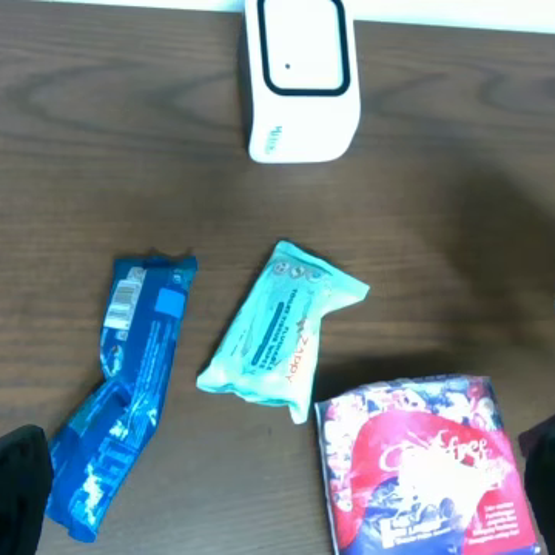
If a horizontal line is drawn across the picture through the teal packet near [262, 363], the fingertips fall below it.
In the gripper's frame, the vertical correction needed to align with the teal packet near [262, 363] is 13.3 cm down.
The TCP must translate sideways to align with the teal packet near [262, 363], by 1.6 cm left.
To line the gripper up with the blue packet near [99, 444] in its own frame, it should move 11.4 cm left and 15.3 cm down.
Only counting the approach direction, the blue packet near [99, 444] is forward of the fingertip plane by 15.8 cm.
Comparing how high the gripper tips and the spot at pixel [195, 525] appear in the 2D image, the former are higher.
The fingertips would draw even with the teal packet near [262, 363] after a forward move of 21.5 cm.
